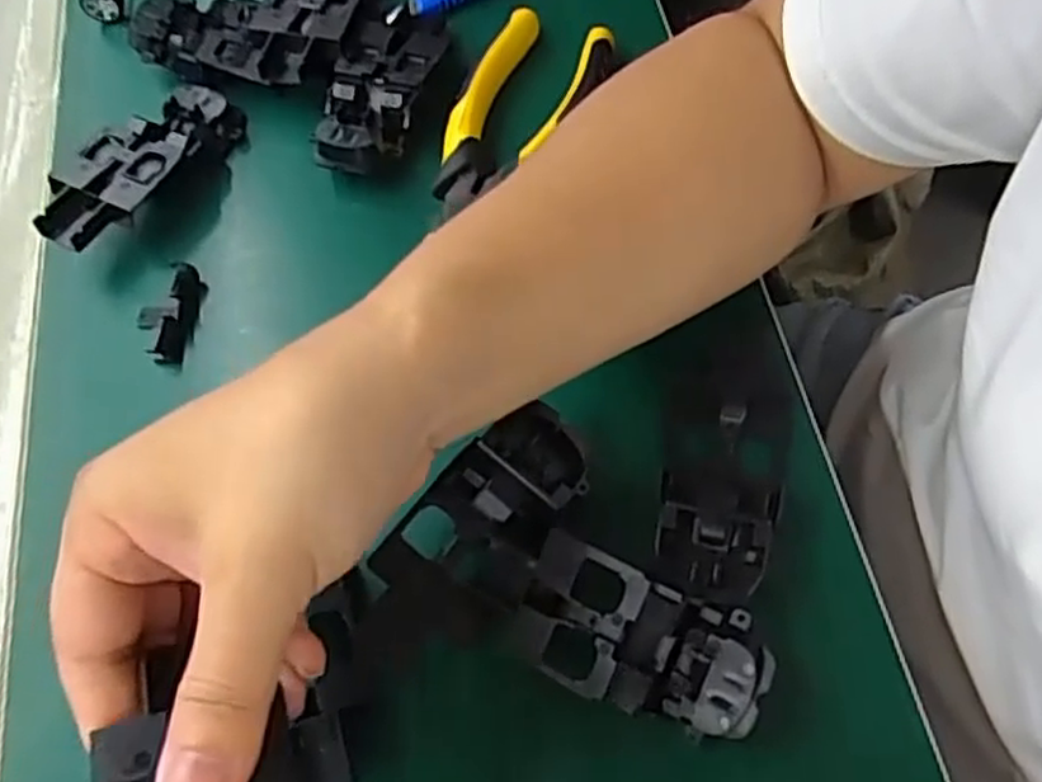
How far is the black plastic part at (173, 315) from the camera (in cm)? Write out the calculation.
Edge pixels: (188, 263), (156, 364)
True size ≈ 4.4 cm
Size in the image = √((188 − 156)² + (364 − 263)²) = 106 px
Focal length ≈ 880 px
Depth = focal length × true size ÷ size in the image = 880 × 4.4 ÷ 106 = 36.5 cm
